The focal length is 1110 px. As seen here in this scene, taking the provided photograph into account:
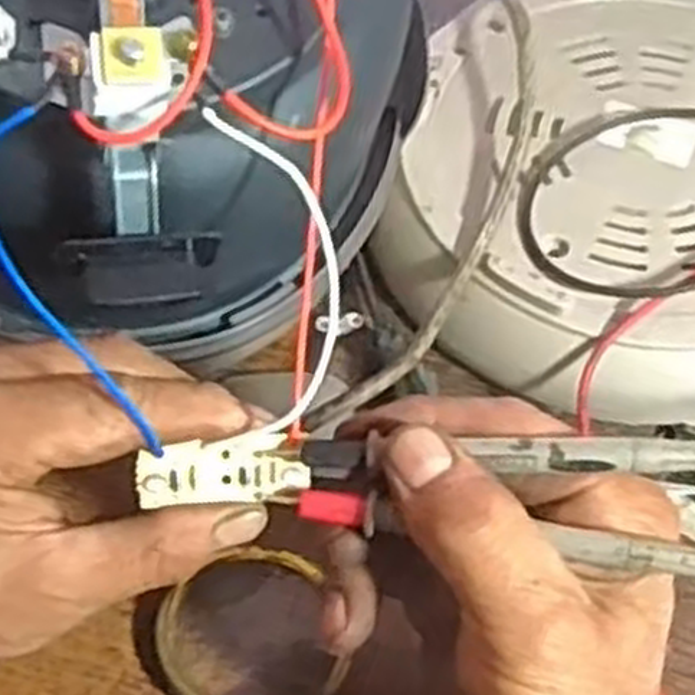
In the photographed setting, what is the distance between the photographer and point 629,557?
0.289 metres

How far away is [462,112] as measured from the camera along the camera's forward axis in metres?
0.495

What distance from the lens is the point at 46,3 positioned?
0.314m

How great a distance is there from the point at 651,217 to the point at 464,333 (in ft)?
0.301

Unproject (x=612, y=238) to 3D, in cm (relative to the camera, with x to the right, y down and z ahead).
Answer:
(10.5, -4.2, 46.6)

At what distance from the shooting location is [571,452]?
294 mm

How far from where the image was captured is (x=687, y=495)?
44.7cm

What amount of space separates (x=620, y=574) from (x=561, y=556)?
1.7 cm

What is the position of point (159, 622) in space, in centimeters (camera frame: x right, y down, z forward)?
(-6.5, 9.6, 37.3)

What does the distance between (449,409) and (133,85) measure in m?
0.118

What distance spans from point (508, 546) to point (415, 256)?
0.203 metres

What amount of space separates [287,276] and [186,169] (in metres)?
0.101

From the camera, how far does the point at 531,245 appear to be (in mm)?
459

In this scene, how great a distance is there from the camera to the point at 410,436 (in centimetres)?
29.0

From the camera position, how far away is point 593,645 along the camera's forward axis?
0.281 metres

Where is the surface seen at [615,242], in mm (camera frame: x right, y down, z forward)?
(105, -40, 465)

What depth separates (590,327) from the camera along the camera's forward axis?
0.438 metres
